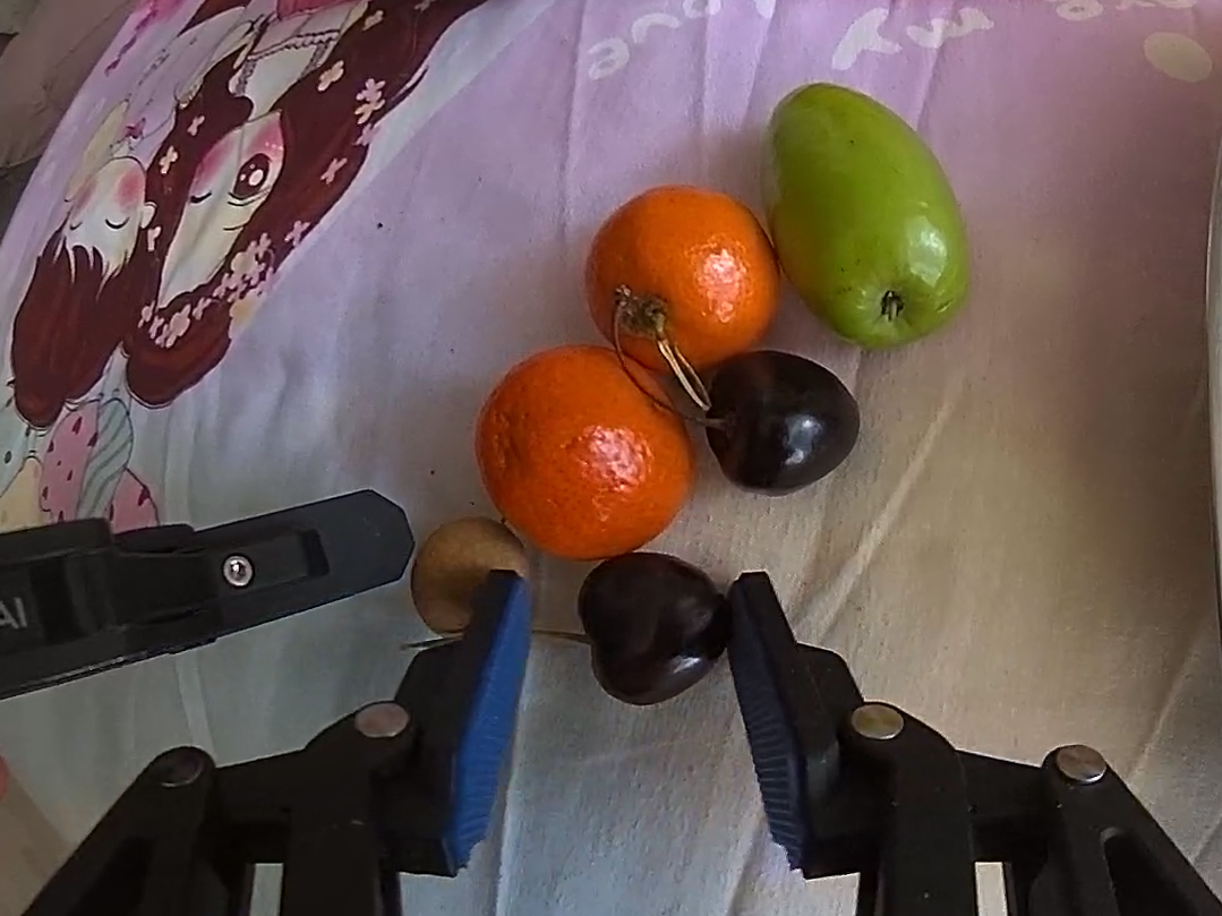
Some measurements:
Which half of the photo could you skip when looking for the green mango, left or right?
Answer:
left
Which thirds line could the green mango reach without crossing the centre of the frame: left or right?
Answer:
right
